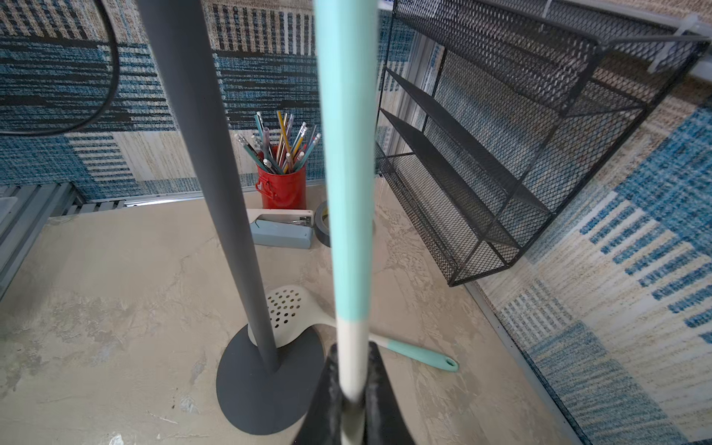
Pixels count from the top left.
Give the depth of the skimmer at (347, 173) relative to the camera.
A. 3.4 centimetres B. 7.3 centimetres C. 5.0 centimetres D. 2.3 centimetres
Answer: C
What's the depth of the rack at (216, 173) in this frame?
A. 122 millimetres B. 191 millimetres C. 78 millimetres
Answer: A
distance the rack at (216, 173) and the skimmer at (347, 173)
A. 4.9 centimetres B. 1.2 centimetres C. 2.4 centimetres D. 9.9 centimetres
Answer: D
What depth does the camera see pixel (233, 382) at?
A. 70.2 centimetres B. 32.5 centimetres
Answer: B
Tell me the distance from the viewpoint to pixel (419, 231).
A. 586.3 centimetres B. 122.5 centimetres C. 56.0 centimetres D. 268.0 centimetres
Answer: C
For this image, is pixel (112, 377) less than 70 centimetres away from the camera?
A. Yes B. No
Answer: A
